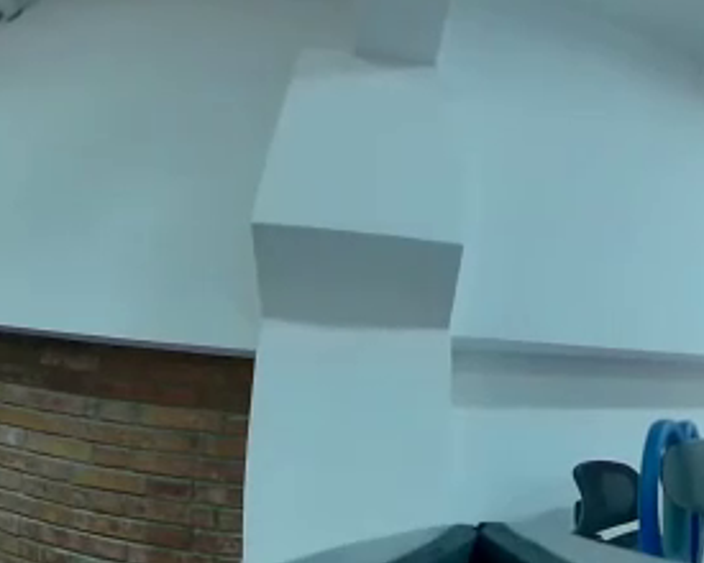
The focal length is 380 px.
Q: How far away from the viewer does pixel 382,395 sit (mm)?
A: 770 millimetres
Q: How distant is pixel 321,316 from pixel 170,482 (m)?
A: 0.594 metres
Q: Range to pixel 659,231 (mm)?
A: 922 millimetres
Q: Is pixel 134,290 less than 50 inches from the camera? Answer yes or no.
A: yes
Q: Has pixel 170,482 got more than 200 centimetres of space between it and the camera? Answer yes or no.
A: no
